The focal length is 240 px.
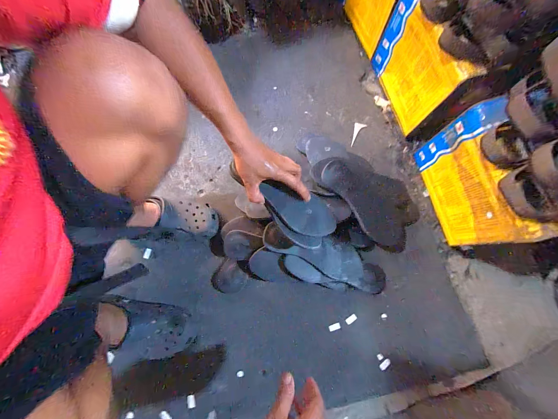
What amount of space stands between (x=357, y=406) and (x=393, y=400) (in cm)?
8.1

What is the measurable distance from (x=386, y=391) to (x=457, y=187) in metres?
0.479

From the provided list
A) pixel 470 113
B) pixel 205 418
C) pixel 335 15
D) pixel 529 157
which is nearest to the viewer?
pixel 529 157

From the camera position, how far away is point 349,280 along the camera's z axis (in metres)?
0.545

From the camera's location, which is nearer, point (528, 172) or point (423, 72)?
point (528, 172)

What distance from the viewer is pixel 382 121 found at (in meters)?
0.660

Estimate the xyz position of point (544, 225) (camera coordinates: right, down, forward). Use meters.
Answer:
(0.423, 0.025, 0.376)

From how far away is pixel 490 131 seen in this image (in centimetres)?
41.7

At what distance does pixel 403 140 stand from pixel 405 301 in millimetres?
418

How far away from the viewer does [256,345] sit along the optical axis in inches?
21.51

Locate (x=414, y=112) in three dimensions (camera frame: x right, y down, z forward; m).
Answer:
(0.336, -0.241, 0.586)

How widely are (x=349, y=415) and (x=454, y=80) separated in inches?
29.04

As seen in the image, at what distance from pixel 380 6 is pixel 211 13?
1.497 feet

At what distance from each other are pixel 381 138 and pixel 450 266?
0.370 meters

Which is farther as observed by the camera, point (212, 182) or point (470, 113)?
point (212, 182)

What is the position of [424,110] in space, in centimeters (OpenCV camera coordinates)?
(34.2, -23.3, 55.7)

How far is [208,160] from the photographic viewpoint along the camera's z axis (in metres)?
0.638

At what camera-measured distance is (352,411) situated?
1.723ft

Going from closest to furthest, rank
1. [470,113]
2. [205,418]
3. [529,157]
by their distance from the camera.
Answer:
[529,157] < [470,113] < [205,418]

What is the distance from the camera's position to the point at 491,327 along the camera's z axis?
54.3 centimetres

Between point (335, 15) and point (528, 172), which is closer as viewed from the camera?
point (528, 172)

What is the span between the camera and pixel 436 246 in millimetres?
601

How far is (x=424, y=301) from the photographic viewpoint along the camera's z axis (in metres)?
0.583
